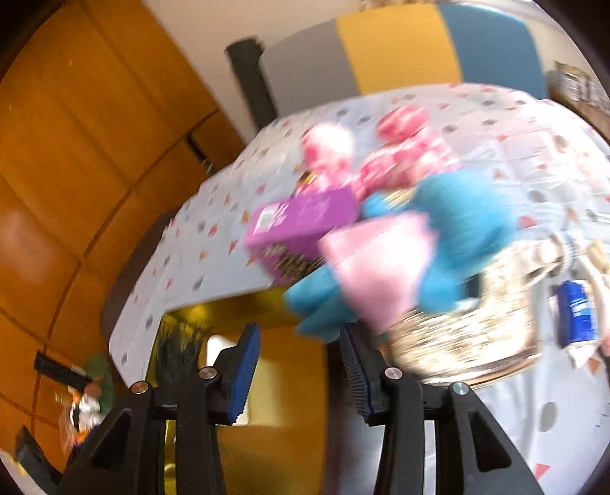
The point at <146, 313> sits 46.5 centimeters from the camera.
Along the camera's viewing axis, the point at <157, 270> is 55.5 centimeters out.
The distance from the point at <136, 146> to the point at <241, 352> is 115.2 centimeters.
Of the pair the point at <136, 146> and the point at <241, 352>, the one farther out is the point at <136, 146>.
